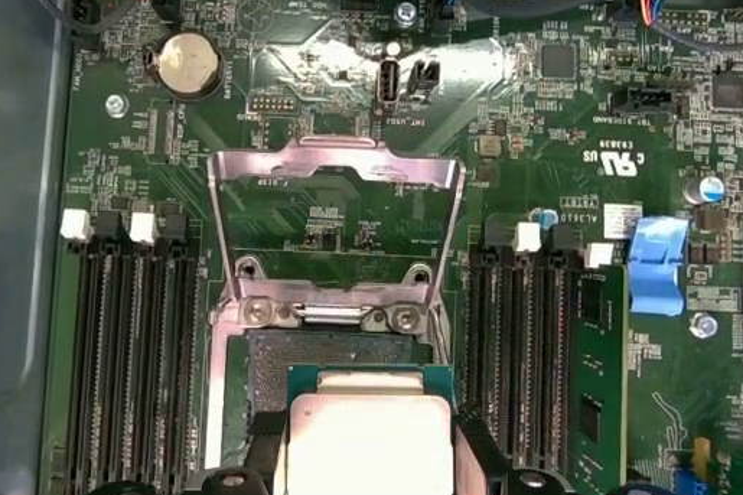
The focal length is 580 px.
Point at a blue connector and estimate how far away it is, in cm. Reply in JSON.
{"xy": [654, 257], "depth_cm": 18.2}
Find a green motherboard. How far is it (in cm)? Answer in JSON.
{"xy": [577, 121], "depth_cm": 19.0}
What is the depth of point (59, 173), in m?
0.186
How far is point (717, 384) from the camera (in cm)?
18.3
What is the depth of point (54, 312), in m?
0.181
